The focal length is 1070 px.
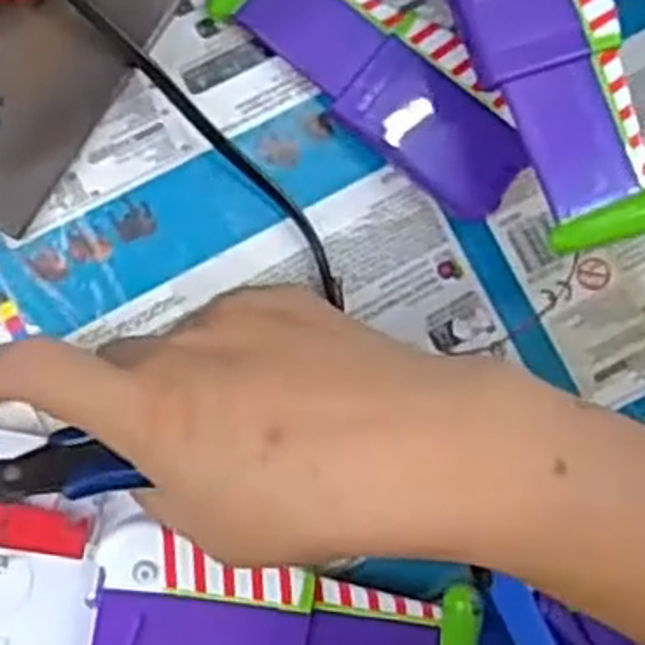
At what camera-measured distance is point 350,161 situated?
14.40 inches

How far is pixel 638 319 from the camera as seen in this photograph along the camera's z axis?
1.242 ft

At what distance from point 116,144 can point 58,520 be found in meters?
0.120

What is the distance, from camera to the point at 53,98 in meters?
0.329

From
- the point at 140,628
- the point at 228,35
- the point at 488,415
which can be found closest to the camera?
the point at 488,415

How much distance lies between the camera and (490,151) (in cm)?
36.0

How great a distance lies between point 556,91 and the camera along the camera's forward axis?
0.330m

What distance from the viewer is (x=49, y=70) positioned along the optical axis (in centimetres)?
32.8

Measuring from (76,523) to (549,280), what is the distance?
0.581 ft

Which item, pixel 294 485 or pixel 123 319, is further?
pixel 123 319

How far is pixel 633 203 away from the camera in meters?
0.327

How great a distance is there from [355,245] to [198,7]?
97 millimetres

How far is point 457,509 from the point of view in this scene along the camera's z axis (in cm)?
27.0

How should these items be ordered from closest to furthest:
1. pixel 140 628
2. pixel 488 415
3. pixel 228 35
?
pixel 488 415 < pixel 140 628 < pixel 228 35

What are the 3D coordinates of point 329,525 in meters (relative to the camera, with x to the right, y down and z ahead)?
(0.001, 0.049, 0.276)

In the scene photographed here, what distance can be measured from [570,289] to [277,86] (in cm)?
12.2

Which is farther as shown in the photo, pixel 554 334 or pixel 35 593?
pixel 554 334

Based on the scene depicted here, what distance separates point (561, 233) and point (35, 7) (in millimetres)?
177

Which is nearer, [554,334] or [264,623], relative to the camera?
[264,623]

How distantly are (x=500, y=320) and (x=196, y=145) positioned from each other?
119mm

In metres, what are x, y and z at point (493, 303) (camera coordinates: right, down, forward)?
(0.058, -0.007, 0.375)

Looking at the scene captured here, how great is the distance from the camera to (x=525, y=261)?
0.378m

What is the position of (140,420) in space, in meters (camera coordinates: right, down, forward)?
(-0.048, 0.025, 0.285)
